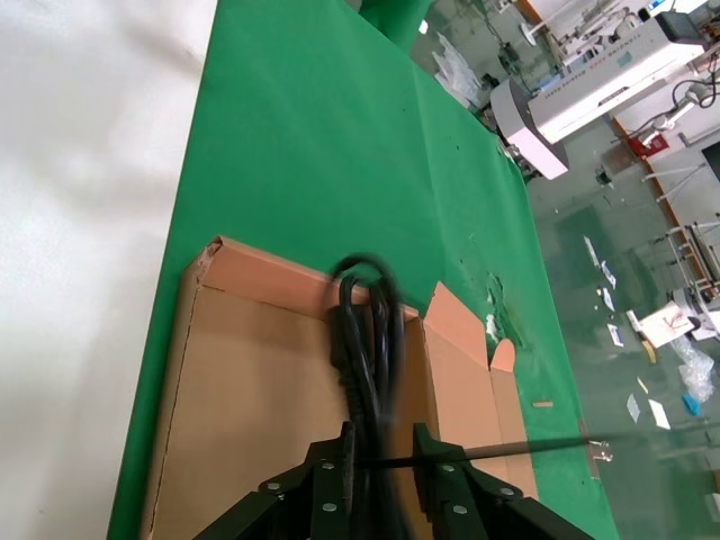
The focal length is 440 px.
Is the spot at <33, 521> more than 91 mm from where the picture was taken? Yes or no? yes
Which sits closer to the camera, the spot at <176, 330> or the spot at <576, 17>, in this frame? the spot at <176, 330>
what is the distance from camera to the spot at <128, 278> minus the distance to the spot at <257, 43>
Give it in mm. approximately -177 mm
